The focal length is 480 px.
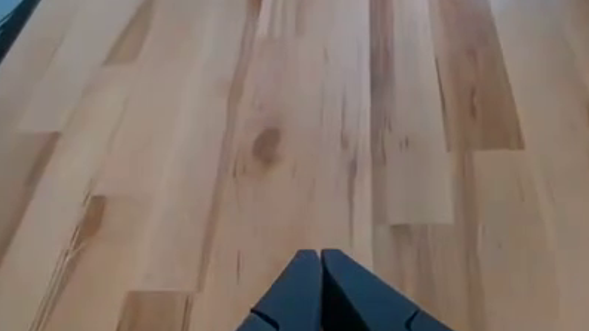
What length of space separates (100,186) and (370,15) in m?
0.235

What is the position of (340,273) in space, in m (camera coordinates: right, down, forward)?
(0.009, 0.020, 0.090)

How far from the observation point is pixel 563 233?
246 millimetres

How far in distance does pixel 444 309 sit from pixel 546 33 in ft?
0.706

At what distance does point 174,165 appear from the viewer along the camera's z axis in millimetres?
312

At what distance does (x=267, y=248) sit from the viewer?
0.870 ft

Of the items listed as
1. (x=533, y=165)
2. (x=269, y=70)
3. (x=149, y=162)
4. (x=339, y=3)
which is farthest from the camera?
(x=339, y=3)

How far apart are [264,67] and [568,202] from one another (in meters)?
0.215

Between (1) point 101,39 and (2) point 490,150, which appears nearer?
(2) point 490,150

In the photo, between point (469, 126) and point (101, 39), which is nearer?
point (469, 126)

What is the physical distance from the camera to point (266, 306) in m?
0.075

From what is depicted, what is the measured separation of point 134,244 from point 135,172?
0.054 m

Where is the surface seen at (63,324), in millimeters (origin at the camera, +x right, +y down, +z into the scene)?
(-126, 87, 254)

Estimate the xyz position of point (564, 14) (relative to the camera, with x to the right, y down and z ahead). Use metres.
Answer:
(0.189, -0.106, 0.344)

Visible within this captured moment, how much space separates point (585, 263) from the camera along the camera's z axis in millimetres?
235

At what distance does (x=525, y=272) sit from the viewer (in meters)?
0.236

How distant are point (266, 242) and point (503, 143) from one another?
0.150 meters

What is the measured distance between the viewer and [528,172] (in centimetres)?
27.1

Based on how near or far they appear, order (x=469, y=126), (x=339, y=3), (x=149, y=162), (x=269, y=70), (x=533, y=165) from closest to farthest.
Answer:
(x=533, y=165) < (x=469, y=126) < (x=149, y=162) < (x=269, y=70) < (x=339, y=3)

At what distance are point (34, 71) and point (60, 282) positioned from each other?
8.24 inches

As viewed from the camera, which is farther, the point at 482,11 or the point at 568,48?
the point at 482,11

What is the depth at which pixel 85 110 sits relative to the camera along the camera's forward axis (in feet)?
1.172

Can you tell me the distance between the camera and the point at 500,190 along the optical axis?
0.873ft
